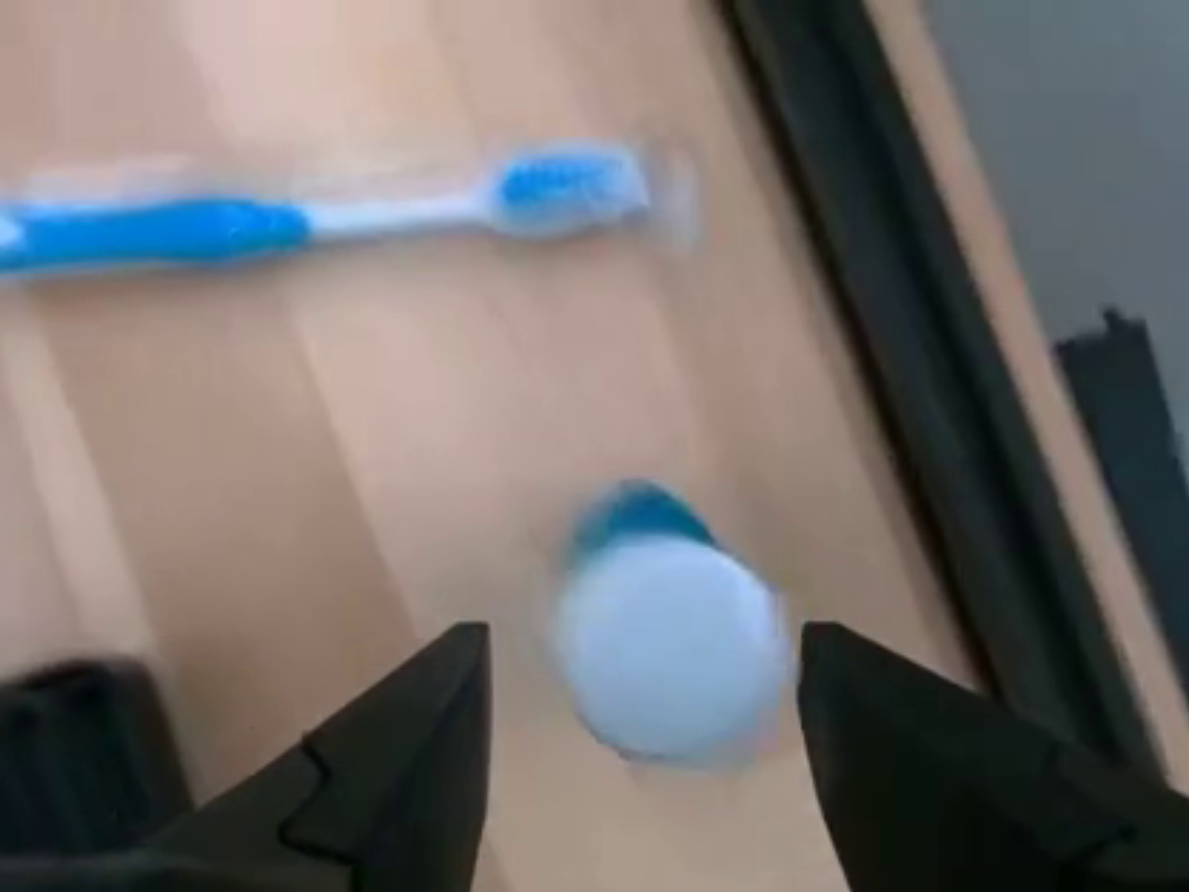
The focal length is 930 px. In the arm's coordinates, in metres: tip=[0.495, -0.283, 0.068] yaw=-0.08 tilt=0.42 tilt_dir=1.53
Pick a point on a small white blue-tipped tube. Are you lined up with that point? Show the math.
Small white blue-tipped tube: at (665, 634)
Going straight down, the gripper lands at: (658, 662)
Error right in the picture ≈ -0.001 m
Error up in the picture ≈ 0.005 m
Picture right, in the arm's axes = (cos(yaw), sin(yaw)) = (cos(-0.08), sin(-0.08)) = (0.997, -0.080)
Picture up, in the arm's axes = (-sin(yaw), cos(yaw)) = (0.080, 0.997)
Move = error right × picture right + error up × picture up = -0.001 × (0.997, -0.080) + 0.005 × (0.080, 0.997) = (-0.001, 0.005) m
Target = tip + move = (0.495, -0.283) + (-0.001, 0.005) = (0.494, -0.278) m
Length of the move = √((-0.001)² + 0.005²) = 0.005 m
Lined up (within 0.02 m)? 0.005 < 0.02, so yes
